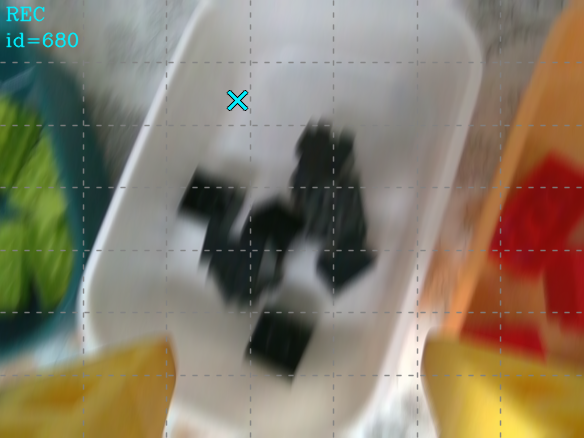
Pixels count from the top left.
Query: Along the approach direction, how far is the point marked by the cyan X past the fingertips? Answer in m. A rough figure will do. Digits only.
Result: 0.20
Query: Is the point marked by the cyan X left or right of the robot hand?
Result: left
